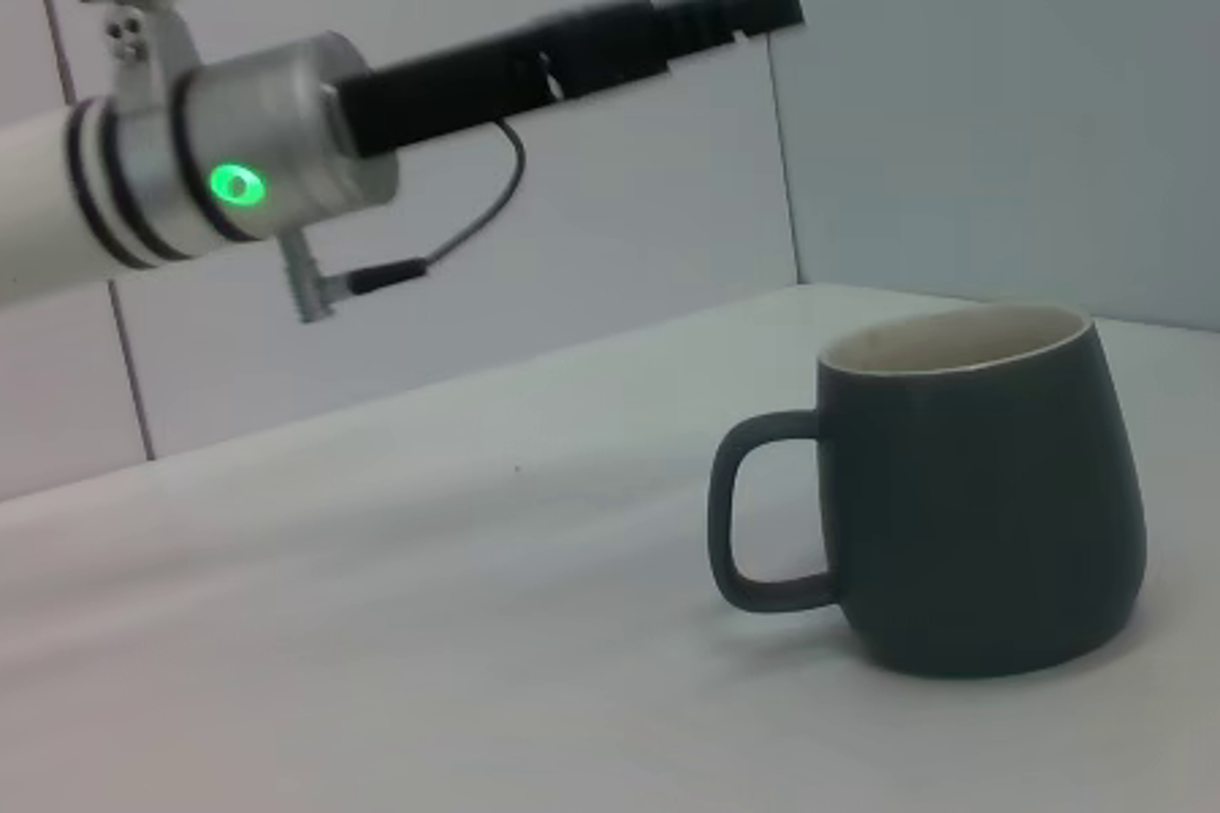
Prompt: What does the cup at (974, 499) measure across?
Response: 131 mm

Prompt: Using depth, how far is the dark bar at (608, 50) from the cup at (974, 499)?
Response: 187 mm

